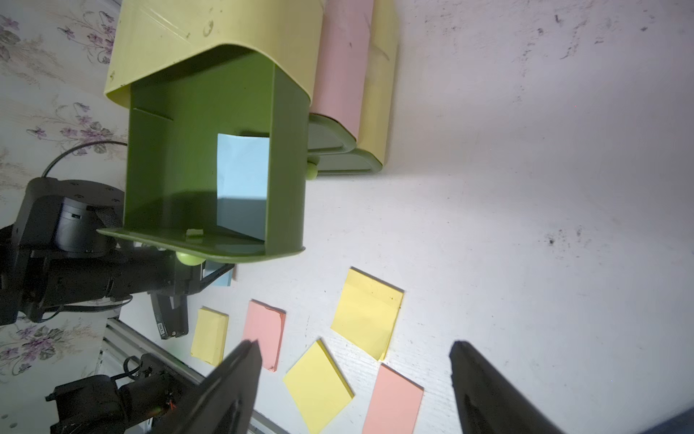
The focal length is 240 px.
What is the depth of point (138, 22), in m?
0.190
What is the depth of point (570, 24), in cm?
24.9
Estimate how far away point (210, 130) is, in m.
0.237
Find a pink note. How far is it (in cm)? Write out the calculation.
Position in the image: (396, 398)
Edges: (371, 398), (417, 411)
Apparent span = √((417 − 371)² + (411 − 398)²) = 48 px
Physical span ≈ 5.2 cm
Depth = focal length × physical span ÷ apparent span = 240 × 5.2 ÷ 48 = 26.0 cm
